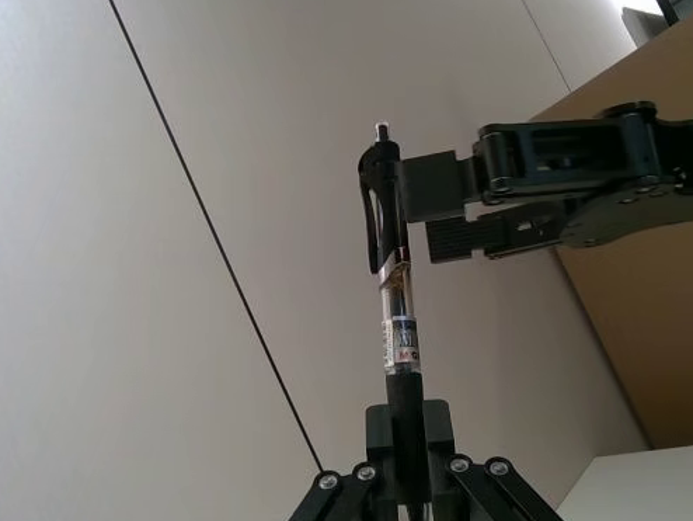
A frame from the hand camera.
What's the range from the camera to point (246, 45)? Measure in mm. ~671 mm
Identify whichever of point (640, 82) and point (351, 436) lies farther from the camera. point (640, 82)
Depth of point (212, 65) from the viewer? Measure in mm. ~633 mm
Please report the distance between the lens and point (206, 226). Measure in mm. ~572 mm
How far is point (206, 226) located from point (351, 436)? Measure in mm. ~264 mm
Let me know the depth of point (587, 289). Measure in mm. ~868 mm
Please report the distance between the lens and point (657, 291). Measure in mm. ~788 mm
